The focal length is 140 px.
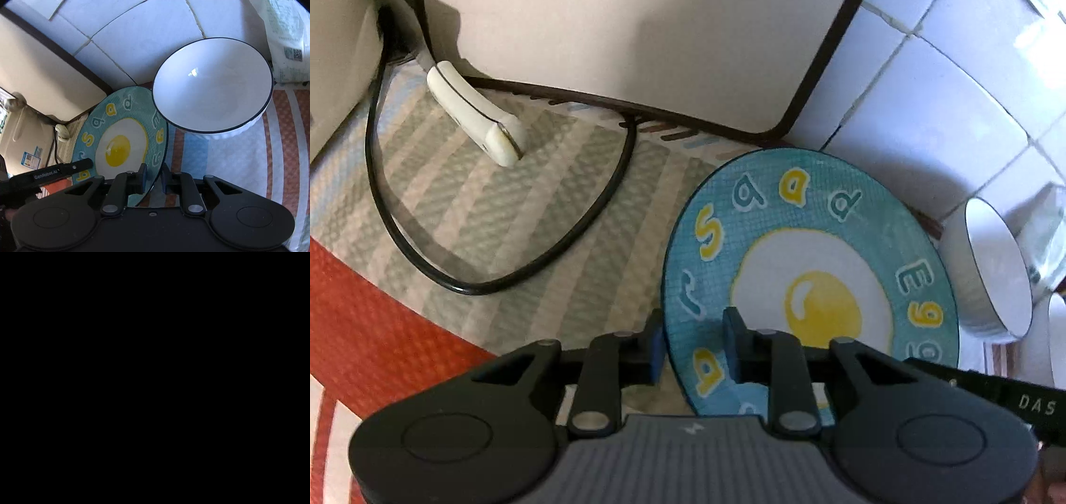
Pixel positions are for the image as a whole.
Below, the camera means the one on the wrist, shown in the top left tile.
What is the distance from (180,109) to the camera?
0.456 feet

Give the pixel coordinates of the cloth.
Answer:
[281, 136]

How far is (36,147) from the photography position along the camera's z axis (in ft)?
1.188

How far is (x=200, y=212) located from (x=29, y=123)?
0.524 metres

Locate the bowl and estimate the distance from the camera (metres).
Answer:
(213,87), 0.145 metres

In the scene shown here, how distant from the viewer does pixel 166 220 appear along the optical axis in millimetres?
50

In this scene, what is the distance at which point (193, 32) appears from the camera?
5.83 inches

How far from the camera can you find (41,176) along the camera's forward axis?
0.433 ft

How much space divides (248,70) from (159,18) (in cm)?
12.2

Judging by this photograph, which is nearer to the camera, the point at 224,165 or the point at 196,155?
the point at 224,165

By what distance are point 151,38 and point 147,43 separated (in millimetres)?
11

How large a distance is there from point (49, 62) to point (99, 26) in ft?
0.407

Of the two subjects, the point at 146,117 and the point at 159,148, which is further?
the point at 146,117

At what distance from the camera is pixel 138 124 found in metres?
0.212

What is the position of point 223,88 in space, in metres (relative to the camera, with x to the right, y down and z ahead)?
(0.077, -0.050, 0.138)

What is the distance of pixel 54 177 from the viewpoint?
15.0 centimetres

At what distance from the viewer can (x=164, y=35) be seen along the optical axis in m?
0.161

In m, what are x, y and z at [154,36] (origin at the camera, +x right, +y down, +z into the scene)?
(0.003, -0.134, 0.166)

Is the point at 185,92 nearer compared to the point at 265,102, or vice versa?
the point at 265,102
